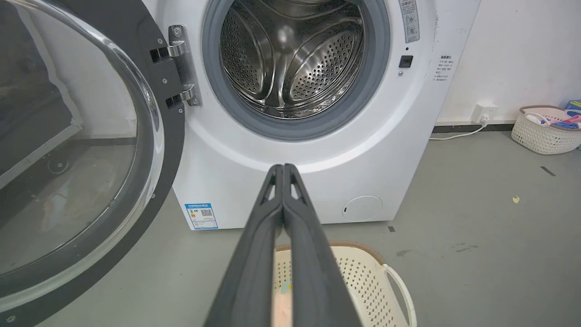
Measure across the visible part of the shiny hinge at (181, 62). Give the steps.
Real span ≈ 13.8 cm
Edges: (173, 25), (192, 105)
Span in the image = √((192 − 173)² + (105 − 25)²) = 82 px
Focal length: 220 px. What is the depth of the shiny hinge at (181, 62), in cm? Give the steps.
Distance = focal length × real span ÷ span in the image = 220 × 13.8 ÷ 82 = 37.0 cm
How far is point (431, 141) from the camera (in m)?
1.059
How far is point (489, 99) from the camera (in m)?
1.016
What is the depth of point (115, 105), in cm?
29.1
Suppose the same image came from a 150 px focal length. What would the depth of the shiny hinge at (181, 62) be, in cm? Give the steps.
Distance = focal length × real span ÷ span in the image = 150 × 13.8 ÷ 82 = 25.2 cm
